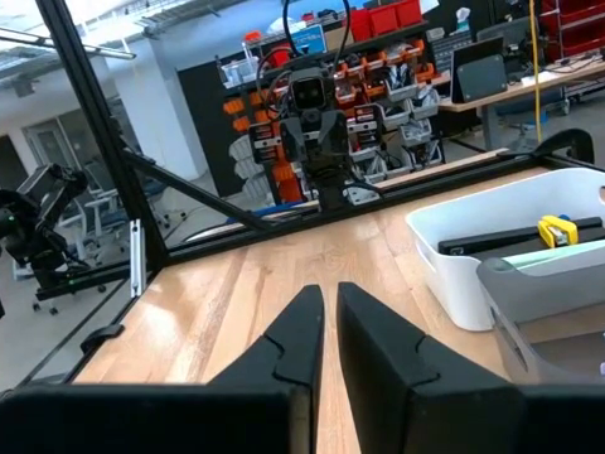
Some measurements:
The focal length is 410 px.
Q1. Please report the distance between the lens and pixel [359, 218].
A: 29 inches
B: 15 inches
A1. A

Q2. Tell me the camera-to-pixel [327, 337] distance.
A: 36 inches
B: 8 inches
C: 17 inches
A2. C

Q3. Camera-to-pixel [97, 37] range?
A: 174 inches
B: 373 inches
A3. A

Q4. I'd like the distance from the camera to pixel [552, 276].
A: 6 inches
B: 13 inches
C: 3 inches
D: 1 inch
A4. B

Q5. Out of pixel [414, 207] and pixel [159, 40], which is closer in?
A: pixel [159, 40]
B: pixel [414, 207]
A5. B

